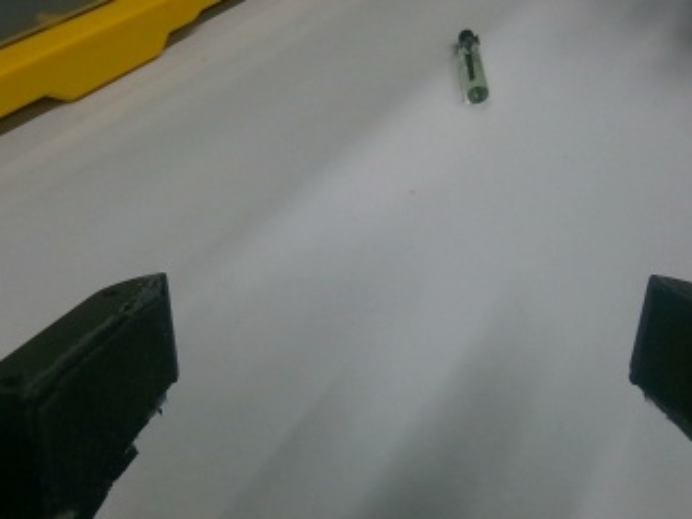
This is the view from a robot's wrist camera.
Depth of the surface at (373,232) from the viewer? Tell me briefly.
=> The z-distance from the camera to the surface at (373,232) is 17.3 cm.
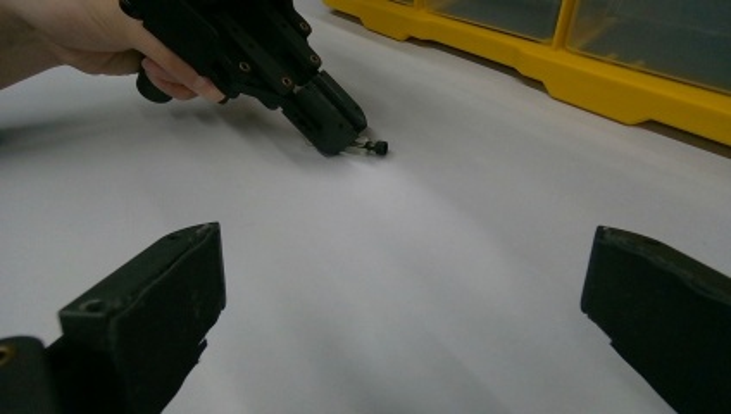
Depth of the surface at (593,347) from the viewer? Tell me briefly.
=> The z-distance from the camera to the surface at (593,347) is 13.5 cm.
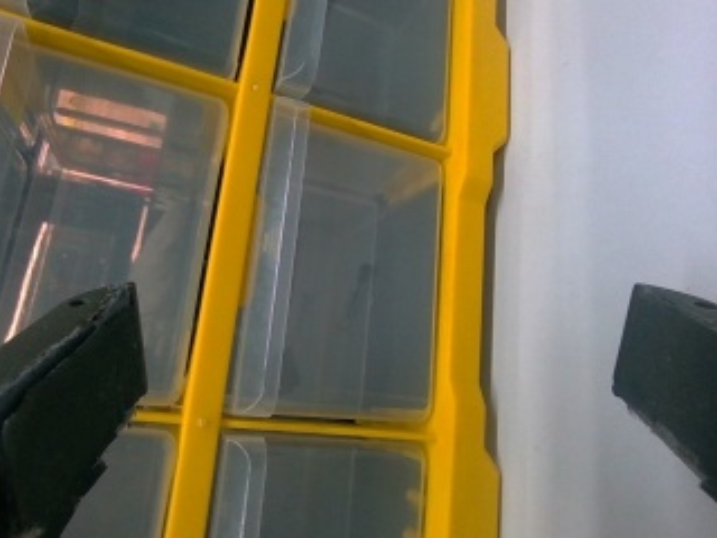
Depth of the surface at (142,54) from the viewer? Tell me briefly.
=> The z-distance from the camera to the surface at (142,54) is 16.6 cm.
